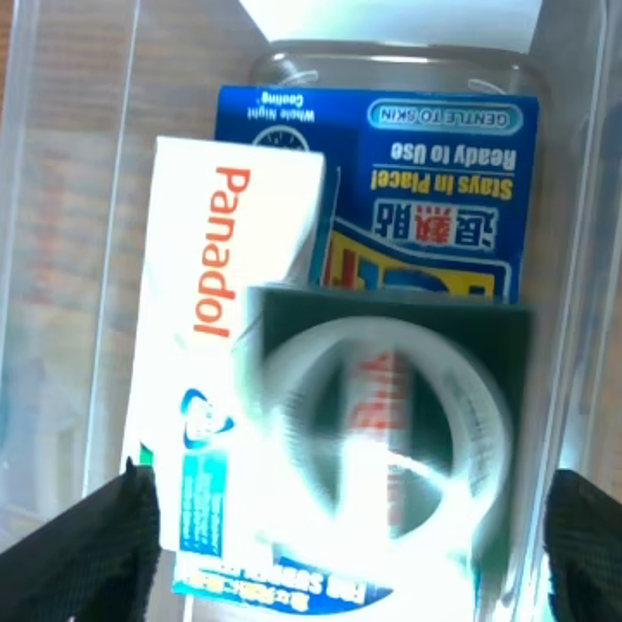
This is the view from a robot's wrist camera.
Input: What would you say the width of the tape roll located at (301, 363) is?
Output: The tape roll located at (301, 363): about 6.1 cm.
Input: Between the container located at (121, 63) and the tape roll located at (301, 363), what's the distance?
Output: 9.0 cm or so.
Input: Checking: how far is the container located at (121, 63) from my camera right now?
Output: Its depth is about 14.3 cm.
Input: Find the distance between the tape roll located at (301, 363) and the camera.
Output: The camera is 15.0 cm from the tape roll located at (301, 363).
